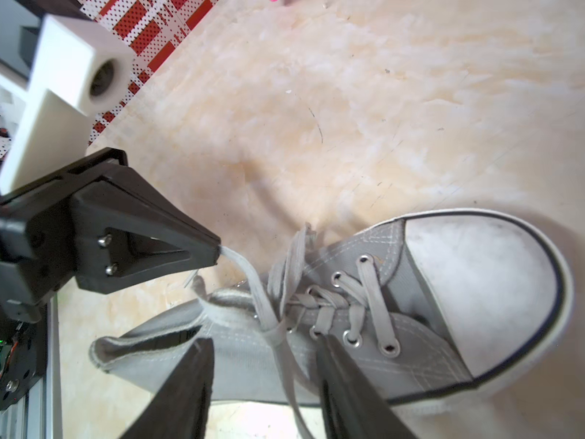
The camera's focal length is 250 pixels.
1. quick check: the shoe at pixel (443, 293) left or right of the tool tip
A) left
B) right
B
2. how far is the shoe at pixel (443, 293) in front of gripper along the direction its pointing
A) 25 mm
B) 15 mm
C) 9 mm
A
